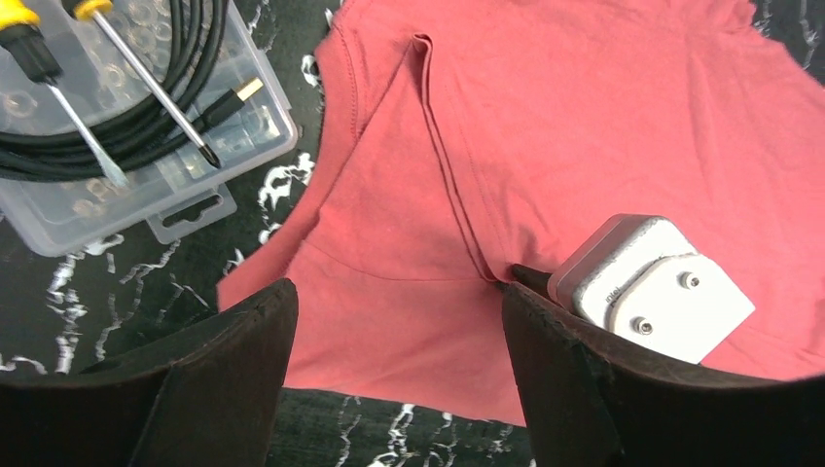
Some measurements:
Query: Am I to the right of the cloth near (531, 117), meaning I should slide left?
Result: nope
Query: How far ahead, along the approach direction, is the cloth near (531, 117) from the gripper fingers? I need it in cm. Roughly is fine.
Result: Estimated 17 cm.
